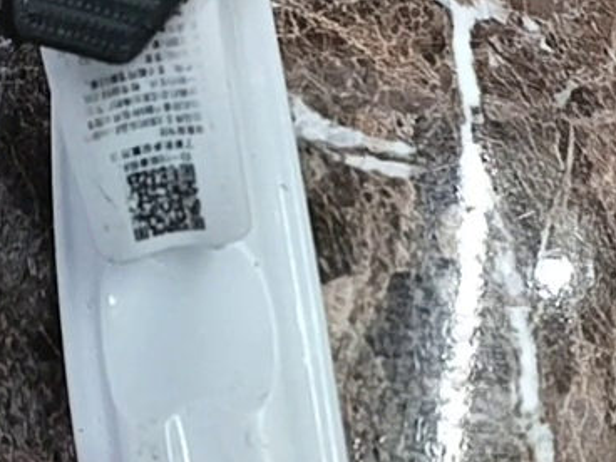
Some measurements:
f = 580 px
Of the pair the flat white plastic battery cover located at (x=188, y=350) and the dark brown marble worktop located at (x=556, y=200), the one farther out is the dark brown marble worktop.
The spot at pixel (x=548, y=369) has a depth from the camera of 120 mm.
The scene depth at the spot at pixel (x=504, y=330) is 121 mm.
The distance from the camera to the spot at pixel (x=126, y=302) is 94 mm.
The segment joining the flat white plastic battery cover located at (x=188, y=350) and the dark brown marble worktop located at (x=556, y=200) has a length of 93 mm.
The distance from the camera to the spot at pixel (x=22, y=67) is 125 mm.
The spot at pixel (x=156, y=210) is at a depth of 74 mm.
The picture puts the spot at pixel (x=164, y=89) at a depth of 68 mm.
